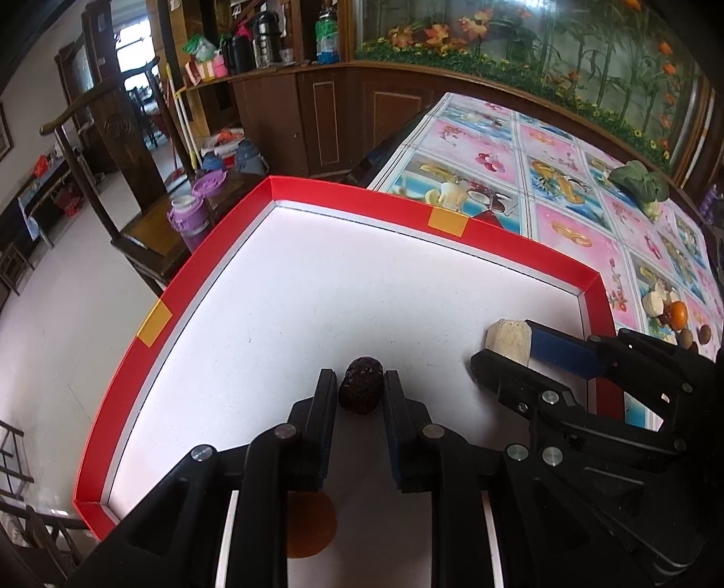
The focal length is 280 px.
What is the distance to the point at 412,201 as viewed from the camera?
17.0 centimetres

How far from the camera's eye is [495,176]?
0.27m

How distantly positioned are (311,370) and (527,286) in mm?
149

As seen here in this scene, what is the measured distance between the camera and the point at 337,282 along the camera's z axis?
0.550 ft

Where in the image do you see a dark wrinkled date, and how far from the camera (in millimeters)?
(360, 390), 115 millimeters

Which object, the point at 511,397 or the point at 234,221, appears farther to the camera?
the point at 234,221

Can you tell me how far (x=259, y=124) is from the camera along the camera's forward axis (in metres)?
1.22

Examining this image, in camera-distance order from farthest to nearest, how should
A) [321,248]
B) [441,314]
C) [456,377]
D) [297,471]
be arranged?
1. [321,248]
2. [441,314]
3. [456,377]
4. [297,471]

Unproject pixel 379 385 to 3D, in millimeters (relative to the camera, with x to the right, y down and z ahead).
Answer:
(9, 35, 118)

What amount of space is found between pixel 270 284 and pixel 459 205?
0.569 feet

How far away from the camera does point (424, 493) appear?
10.1cm

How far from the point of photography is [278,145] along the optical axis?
1.30 meters

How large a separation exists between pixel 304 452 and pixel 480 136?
437mm

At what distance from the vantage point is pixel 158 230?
2.049ft

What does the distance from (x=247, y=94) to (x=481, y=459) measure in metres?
1.64

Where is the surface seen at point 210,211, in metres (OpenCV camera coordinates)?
(-0.240, -0.154, 0.387)

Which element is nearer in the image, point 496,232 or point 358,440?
point 358,440

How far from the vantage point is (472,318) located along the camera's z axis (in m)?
0.15
